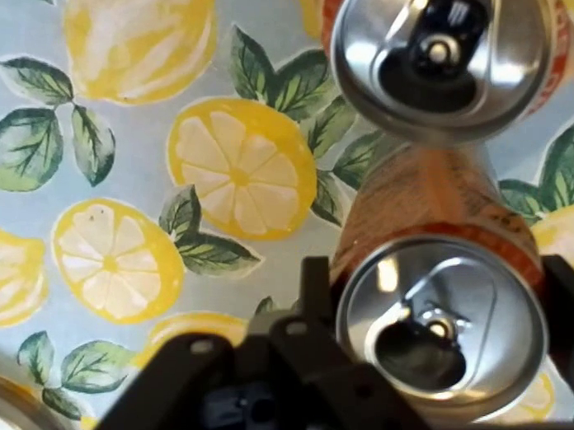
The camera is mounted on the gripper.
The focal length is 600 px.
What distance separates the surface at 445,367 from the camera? 15 centimetres
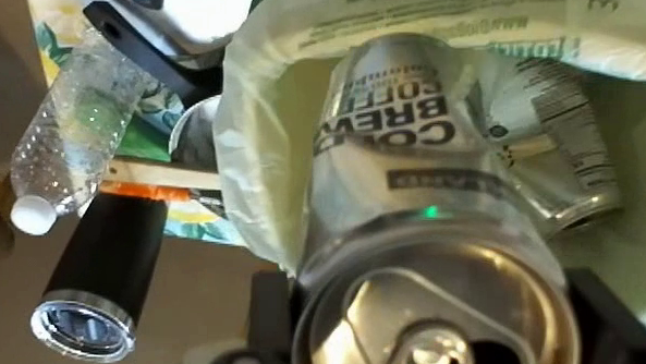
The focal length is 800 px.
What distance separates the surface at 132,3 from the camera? 60 centimetres
